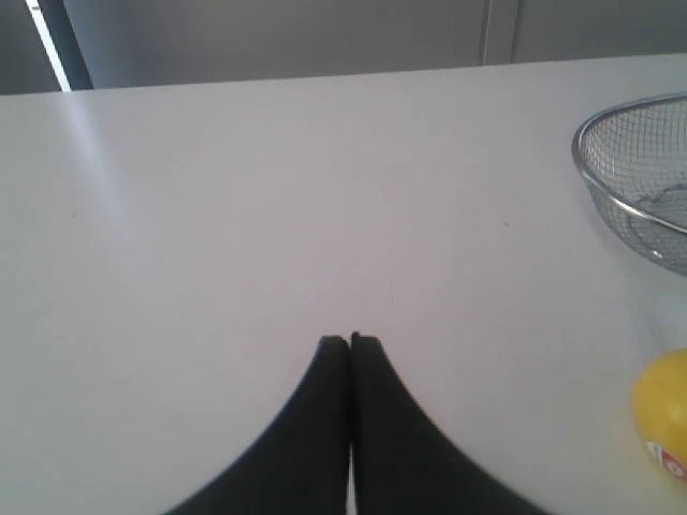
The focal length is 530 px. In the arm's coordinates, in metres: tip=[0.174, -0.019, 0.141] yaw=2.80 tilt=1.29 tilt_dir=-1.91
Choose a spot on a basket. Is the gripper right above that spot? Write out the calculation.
Basket: pixel (630, 147)
Where the gripper would land: below the picture
Offset right in the picture ≈ 0.230 m
Offset up in the picture ≈ 0.313 m
Picture right, in the arm's axes = (cos(yaw), sin(yaw)) = (cos(2.80), sin(2.80)) = (-0.942, 0.335)
Picture up, in the arm's axes = (-sin(yaw), cos(yaw)) = (-0.335, -0.942)
Move = offset right · picture right + offset up · picture up = 0.230 · (-0.942, 0.335) + 0.313 · (-0.335, -0.942) = (-0.322, -0.218) m
Goal = tip + move = (0.174, -0.019) + (-0.322, -0.218) = (-0.148, -0.237) m
Distance to move = √((-0.322)² + (-0.218)²) = 0.389 m
Lined up (within 0.02 m)? 0.389 ≥ 0.02, so no
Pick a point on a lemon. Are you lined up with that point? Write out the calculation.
Lemon: pixel (659, 392)
Where the gripper would land: below the picture
Offset right in the picture ≈ 0.140 m
Offset up in the picture ≈ 0.074 m
Picture right, in the arm's axes = (cos(yaw), sin(yaw)) = (cos(2.80), sin(2.80)) = (-0.942, 0.335)
Picture up, in the arm's axes = (-sin(yaw), cos(yaw)) = (-0.335, -0.942)
Move = offset right · picture right + offset up · picture up = 0.140 · (-0.942, 0.335) + 0.074 · (-0.335, -0.942) = (-0.157, -0.023) m
Goal = tip + move = (0.174, -0.019) + (-0.157, -0.023) = (0.017, -0.042) m
Distance to move = √((-0.157)² + (-0.023)²) = 0.159 m
Lined up (within 0.02 m)? 0.159 ≥ 0.02, so no
